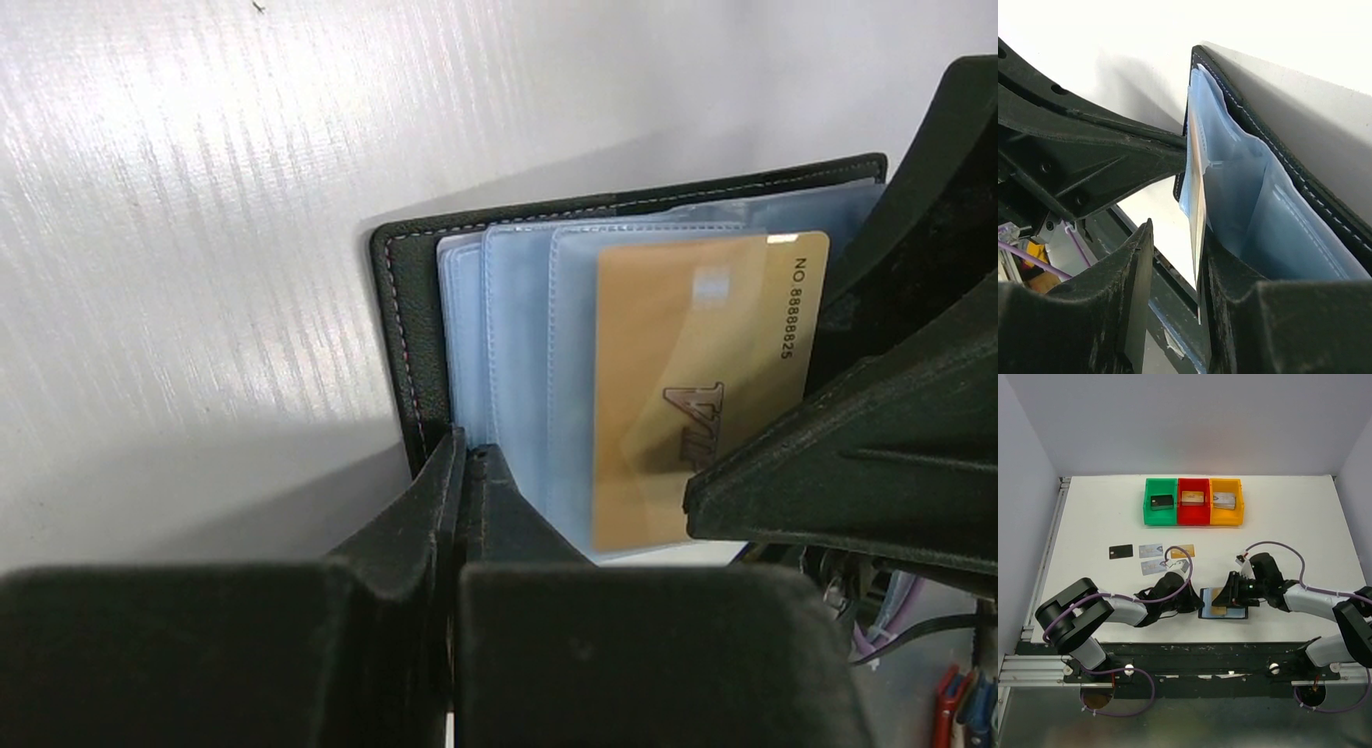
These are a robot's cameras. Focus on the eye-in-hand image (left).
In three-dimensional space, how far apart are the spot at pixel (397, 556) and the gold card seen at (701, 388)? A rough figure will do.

Approximately 4 inches.

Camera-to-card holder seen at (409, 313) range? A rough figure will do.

Approximately 5 inches.

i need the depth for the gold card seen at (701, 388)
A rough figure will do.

Approximately 6 inches.

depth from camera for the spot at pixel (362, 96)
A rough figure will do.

Approximately 5 inches.

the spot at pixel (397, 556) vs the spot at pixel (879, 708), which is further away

The spot at pixel (879, 708).

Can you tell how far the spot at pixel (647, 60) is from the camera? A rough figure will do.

Approximately 7 inches.

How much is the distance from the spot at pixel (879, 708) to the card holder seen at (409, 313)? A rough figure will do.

Approximately 21 inches.

